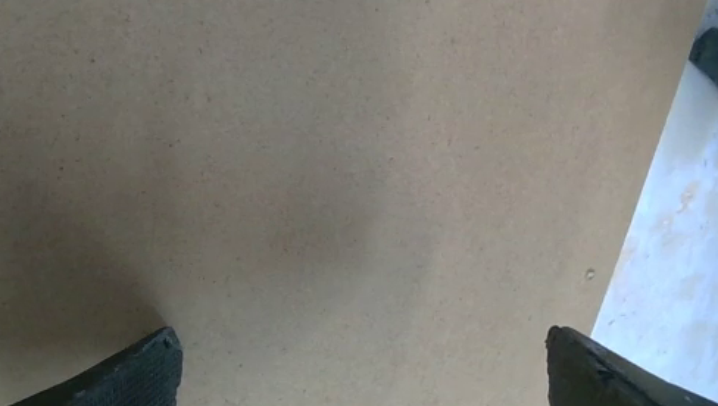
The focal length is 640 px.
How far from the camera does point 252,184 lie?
15.2 cm

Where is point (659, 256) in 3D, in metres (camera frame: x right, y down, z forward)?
(0.127, 0.023, 0.265)

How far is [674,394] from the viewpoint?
99mm

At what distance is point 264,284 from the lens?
0.523 ft

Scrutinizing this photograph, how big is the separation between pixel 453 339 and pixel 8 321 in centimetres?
12.8

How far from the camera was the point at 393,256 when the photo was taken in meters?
0.18

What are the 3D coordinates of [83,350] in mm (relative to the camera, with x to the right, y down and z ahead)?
(-61, 33, 138)

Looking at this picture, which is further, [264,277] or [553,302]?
[553,302]

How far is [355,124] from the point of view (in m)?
0.16

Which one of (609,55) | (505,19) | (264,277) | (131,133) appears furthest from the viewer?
(609,55)

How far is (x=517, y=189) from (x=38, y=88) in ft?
0.45

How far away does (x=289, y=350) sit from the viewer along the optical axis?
0.17m

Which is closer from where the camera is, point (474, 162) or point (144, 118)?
point (144, 118)

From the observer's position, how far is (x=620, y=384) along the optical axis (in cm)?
10.4

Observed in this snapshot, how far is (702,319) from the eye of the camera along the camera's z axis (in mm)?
302

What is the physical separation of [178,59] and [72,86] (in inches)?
0.86

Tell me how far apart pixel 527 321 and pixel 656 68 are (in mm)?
99

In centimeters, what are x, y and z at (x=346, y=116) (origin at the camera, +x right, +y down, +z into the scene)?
(-0.3, -2.1, 16.2)

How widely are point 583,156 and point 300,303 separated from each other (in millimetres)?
110

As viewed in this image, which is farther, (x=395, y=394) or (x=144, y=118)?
(x=395, y=394)

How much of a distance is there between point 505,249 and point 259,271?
3.42 inches

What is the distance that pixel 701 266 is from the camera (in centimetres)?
28.7

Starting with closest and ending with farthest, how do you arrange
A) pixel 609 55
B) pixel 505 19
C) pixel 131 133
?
pixel 131 133 → pixel 505 19 → pixel 609 55
